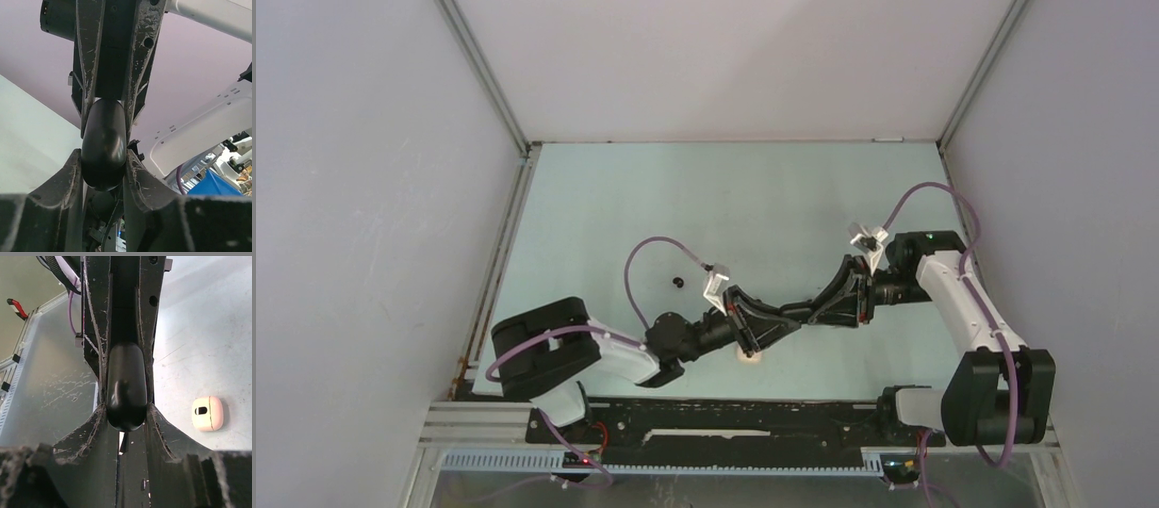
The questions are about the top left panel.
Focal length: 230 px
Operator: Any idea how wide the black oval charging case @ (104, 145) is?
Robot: Approx. 2.3 centimeters
